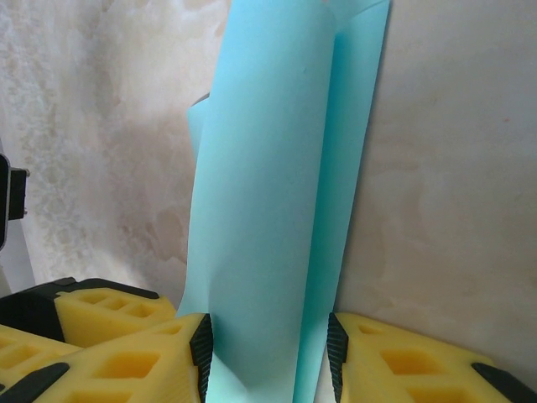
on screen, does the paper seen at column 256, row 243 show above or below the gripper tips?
above
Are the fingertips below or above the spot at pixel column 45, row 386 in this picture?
above
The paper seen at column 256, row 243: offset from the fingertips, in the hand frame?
left 4 mm; up 31 mm; back 3 mm
